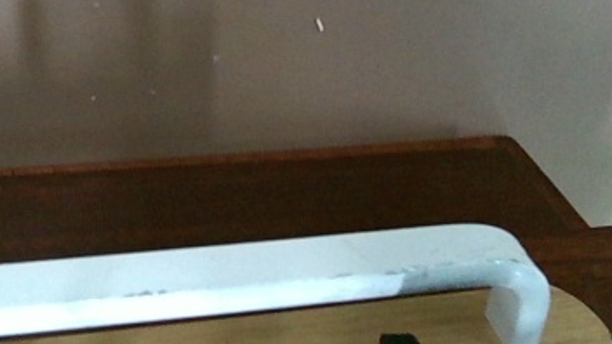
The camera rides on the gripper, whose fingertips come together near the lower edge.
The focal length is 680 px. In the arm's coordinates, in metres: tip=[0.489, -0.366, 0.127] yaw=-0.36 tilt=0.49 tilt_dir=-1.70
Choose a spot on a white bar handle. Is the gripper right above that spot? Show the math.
White bar handle: at (148, 289)
Spot straight below the gripper: (182, 342)
Error right in the image: about -0.006 m
Error up in the image: about 0.029 m
Image right, in the arm's axes = (cos(yaw), sin(yaw)) = (cos(-0.36), sin(-0.36)) = (0.936, -0.352)
Image up, in the arm's axes = (-sin(yaw), cos(yaw)) = (0.352, 0.936)
Move = error right * image right + error up * image up = -0.006 * (0.936, -0.352) + 0.029 * (0.352, 0.936) = (0.005, 0.029) m
New position = tip + move = (0.489, -0.366) + (0.005, 0.029) = (0.494, -0.337) m
Length of the move = sqrt(0.005^2 + 0.029^2) = 0.029 m
Lined up (within 0.02 m)? 0.029 >= 0.02, so no
